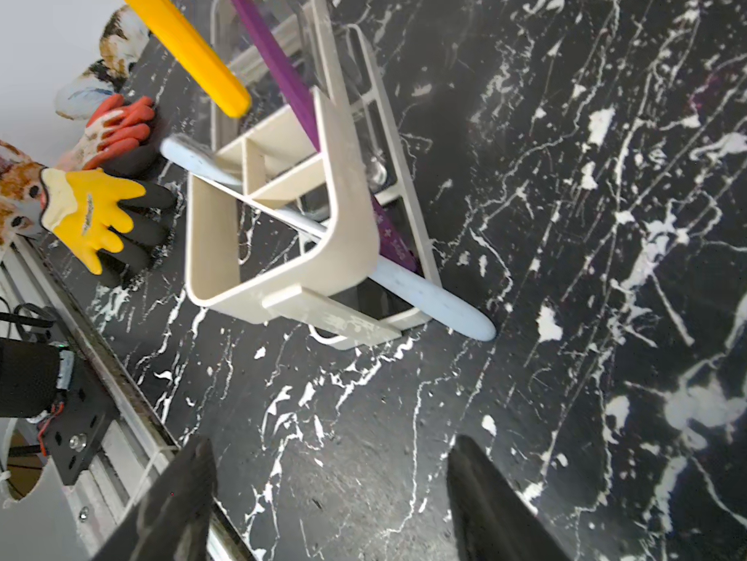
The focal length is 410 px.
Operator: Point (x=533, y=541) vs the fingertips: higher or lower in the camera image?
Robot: Lower
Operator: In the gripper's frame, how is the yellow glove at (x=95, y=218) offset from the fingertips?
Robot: Left by 0.248 m, down by 0.105 m, forward by 0.324 m
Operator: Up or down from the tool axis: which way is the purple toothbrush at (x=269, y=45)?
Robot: Up
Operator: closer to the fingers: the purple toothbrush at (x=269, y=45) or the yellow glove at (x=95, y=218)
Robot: The purple toothbrush
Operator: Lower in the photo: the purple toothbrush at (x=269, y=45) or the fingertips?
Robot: The fingertips
